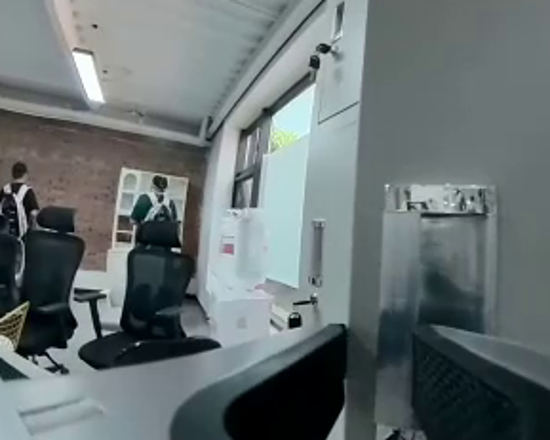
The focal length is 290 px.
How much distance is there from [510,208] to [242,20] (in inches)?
108.18

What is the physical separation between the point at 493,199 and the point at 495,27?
81mm

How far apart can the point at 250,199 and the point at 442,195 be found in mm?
3357

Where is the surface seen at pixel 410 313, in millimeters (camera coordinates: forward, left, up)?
(102, -50, -38)

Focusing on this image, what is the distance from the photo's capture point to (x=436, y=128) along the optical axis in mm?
97

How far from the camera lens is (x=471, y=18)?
8.8 cm

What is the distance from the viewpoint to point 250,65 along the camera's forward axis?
2700 mm

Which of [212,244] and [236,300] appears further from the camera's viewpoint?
[212,244]

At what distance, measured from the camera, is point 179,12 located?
220.4 centimetres

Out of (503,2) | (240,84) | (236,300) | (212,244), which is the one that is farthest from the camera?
(212,244)

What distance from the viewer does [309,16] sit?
5.841ft

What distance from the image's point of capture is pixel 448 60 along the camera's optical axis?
0.094 m

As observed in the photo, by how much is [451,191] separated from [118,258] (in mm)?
5018

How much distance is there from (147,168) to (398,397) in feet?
16.522

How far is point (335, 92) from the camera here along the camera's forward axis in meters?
0.461

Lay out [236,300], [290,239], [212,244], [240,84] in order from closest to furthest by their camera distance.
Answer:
1. [236,300]
2. [290,239]
3. [240,84]
4. [212,244]

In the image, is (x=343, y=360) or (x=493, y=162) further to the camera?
(x=343, y=360)

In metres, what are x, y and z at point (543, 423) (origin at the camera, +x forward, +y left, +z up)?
(0.037, -0.050, -0.046)

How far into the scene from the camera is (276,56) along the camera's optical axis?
2.322m

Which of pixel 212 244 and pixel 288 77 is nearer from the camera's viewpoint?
pixel 288 77

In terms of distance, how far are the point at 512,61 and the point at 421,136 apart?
5.6 cm

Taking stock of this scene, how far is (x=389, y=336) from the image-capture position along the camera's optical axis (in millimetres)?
105

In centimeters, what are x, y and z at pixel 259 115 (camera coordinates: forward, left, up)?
(360.8, 23.5, 131.1)
